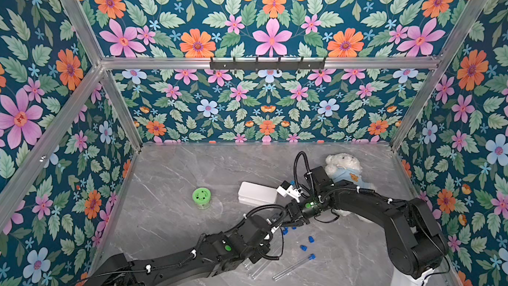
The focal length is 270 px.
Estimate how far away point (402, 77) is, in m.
1.012
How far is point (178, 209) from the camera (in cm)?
101.5
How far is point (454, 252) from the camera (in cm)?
92.9
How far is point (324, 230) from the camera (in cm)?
96.1
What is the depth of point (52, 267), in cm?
76.8
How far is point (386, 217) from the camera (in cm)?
52.1
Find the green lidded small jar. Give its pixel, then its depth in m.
(201, 196), 0.993 m
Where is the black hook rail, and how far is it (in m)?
(256, 64), 0.938 m
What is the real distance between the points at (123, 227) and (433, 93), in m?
1.255
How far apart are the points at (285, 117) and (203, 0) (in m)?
0.536
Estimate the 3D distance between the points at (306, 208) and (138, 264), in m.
0.495
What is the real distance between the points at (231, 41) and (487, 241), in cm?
100.8
